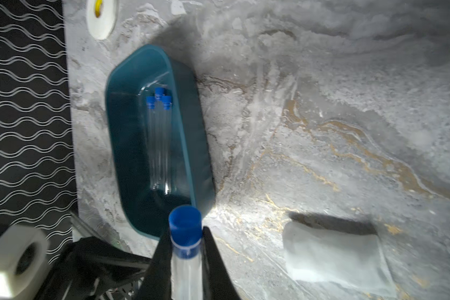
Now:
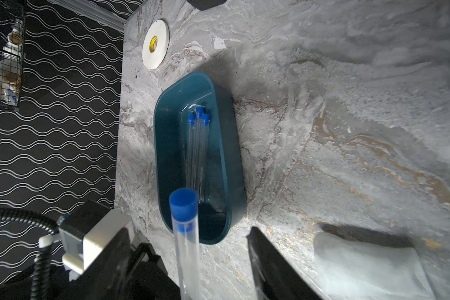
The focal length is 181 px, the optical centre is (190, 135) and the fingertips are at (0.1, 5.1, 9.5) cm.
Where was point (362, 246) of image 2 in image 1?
[328, 234]
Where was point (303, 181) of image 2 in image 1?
[272, 169]
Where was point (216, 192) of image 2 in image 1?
[183, 182]
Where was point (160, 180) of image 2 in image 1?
[119, 173]
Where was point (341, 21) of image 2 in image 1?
out of view
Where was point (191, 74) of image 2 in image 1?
[144, 48]
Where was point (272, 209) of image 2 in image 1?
[241, 199]
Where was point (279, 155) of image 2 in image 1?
[247, 142]
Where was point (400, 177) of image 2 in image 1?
[369, 164]
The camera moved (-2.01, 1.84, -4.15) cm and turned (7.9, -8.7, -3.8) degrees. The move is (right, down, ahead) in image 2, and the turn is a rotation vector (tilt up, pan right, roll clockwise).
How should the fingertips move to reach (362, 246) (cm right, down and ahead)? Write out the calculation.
In image 1: (328, 234)
Lens distortion: small
Corrected for the turn = (328, 234) rotated by (-7.9, 8.7, 3.8) degrees = (387, 301)
Shift in y = 301 - 246 = 55 px
Pixels from centre = 301 - 135 = 166 px
Depth = (focal length · move down - pixels from centre · move ahead) / shift = (181 · 1.84 - 166 · (-4.15)) / 55 = (333.04 - (-688.9)) / 55 = 1021.94 / 55 = 18.6 cm
Right of the camera ≈ 17.7 cm
Down from the camera ≈ 10.7 cm
From the fingertips = (right, down, depth) - fingertips = (17.7, 10.7, 18.6) - (0.1, 5.1, 9.5) = (17.6, 5.6, 9.1) cm
Would the fingertips close on that exact spot? no
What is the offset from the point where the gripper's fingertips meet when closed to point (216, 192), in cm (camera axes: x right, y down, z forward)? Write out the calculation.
In image 1: (183, 182)
Lens distortion: small, but non-square pixels can throw off triangulation
Depth ≈ 32.7 cm
Right of the camera ≈ 4.8 cm
Down from the camera ≈ 9.5 cm
From the fingertips = (right, down, depth) - fingertips = (4.8, 9.5, 32.7) - (0.1, 5.1, 9.5) = (4.7, 4.4, 23.2) cm
Would the fingertips close on that exact spot? no
